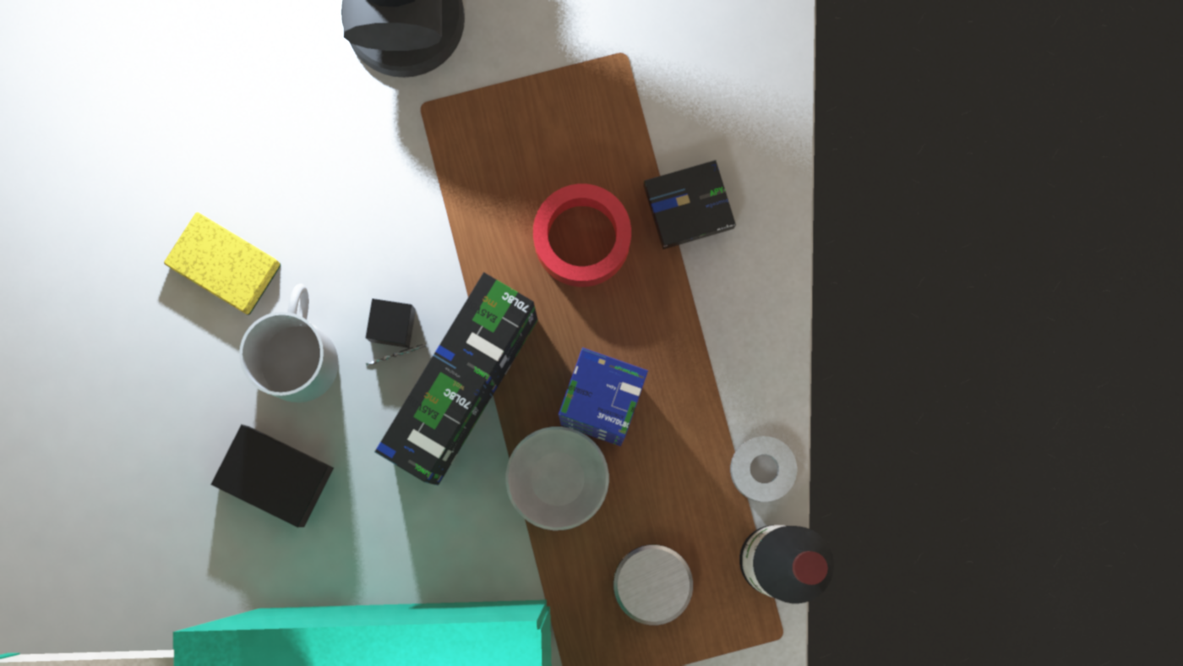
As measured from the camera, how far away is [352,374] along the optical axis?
184.1cm

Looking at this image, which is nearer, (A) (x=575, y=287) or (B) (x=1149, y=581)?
(A) (x=575, y=287)

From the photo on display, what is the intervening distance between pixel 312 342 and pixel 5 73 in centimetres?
46.6

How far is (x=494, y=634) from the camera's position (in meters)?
1.430

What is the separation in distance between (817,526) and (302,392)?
39.78 inches

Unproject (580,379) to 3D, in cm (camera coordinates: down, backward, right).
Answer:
(4.6, -164.6, -1.0)

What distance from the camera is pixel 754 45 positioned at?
1.884 m

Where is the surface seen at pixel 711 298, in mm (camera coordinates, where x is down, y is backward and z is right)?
(-38, -1852, 134)

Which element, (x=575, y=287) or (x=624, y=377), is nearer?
(x=624, y=377)

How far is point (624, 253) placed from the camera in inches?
71.13

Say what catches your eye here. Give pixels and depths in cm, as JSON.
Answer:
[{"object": "box", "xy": [272, 476], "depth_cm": 178.3}]

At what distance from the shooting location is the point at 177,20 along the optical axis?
1885mm

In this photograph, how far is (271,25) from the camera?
1885 mm

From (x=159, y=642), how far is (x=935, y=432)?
48.44 inches

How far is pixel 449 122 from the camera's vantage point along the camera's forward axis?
6.139 ft

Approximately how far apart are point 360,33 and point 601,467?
52.7 centimetres

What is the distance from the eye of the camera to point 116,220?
1859mm
